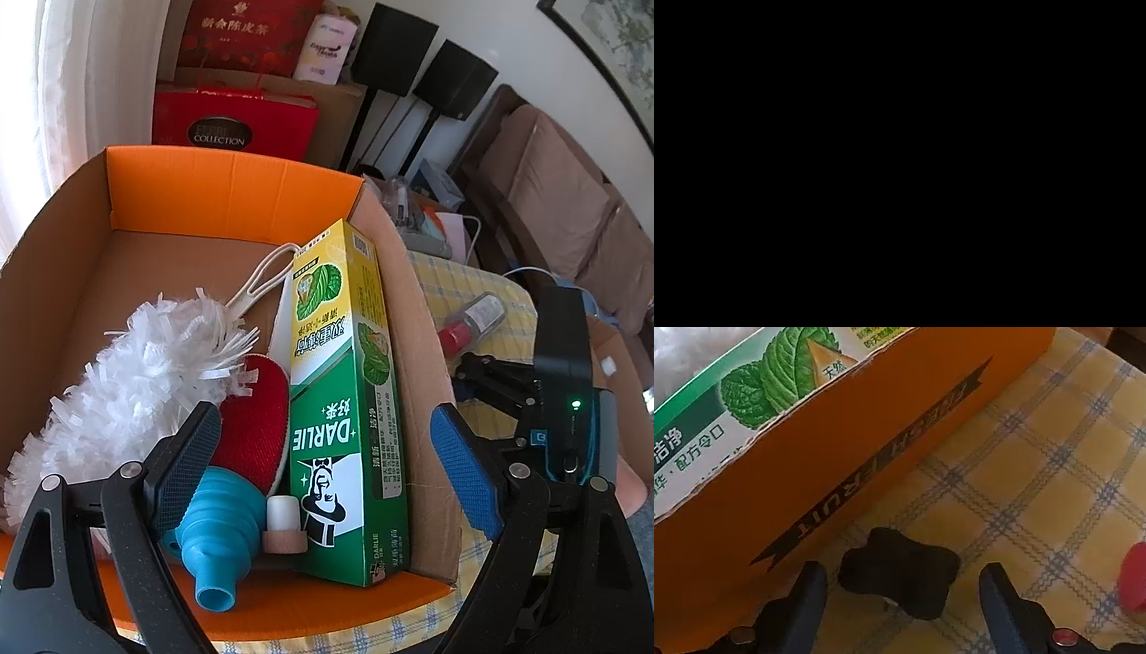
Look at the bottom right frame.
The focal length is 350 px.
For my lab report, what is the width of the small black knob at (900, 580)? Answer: 2.3 centimeters
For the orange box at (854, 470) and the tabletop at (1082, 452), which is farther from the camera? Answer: The tabletop
